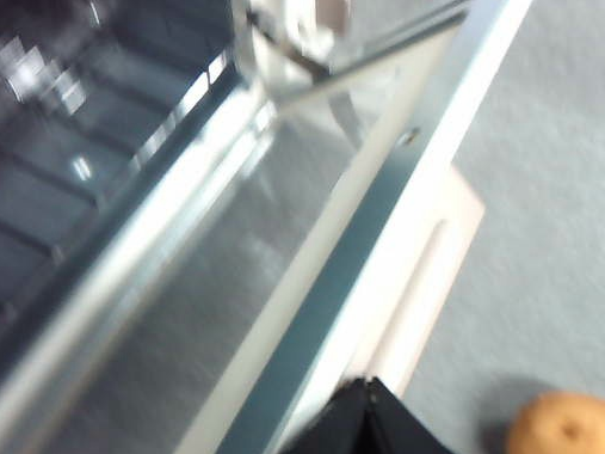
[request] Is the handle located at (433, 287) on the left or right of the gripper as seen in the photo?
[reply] Right
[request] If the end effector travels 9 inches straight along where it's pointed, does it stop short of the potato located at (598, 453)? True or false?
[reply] False
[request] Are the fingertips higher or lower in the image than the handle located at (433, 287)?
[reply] Lower
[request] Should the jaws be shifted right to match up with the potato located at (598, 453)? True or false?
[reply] True
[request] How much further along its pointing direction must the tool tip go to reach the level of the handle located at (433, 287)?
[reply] 4.0 centimeters
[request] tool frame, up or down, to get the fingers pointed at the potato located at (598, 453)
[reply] Down
